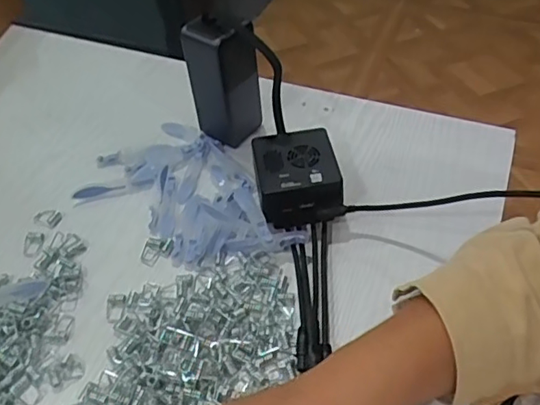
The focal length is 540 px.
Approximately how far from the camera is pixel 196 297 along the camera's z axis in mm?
449

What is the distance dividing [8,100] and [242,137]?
0.30 meters

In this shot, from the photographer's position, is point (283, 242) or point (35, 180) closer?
point (283, 242)

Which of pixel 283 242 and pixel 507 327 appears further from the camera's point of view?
pixel 283 242

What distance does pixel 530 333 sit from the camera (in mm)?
346

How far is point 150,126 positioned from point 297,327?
30.6 cm

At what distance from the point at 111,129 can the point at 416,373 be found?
1.426ft

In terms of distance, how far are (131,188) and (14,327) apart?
0.16 m

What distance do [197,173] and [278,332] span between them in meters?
0.20

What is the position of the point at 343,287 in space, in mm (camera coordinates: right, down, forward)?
(61, 71, 453)

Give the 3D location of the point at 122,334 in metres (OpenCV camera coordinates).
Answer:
(-0.114, 0.102, 0.434)

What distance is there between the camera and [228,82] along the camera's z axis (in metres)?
0.52

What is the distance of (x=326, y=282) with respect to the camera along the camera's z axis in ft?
1.50

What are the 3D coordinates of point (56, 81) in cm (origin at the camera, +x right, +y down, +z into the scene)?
(-26.1, -14.9, 67.5)

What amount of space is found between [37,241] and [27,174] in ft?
0.33

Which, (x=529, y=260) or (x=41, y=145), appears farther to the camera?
(x=41, y=145)

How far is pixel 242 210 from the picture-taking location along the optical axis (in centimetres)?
48.7

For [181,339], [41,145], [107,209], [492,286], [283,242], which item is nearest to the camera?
[492,286]

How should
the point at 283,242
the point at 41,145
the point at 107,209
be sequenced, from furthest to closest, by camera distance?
1. the point at 41,145
2. the point at 107,209
3. the point at 283,242

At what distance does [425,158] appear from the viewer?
0.55 meters

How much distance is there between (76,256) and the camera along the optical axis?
49.3 centimetres

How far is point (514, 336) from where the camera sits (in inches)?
13.45

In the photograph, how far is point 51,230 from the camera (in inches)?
20.36
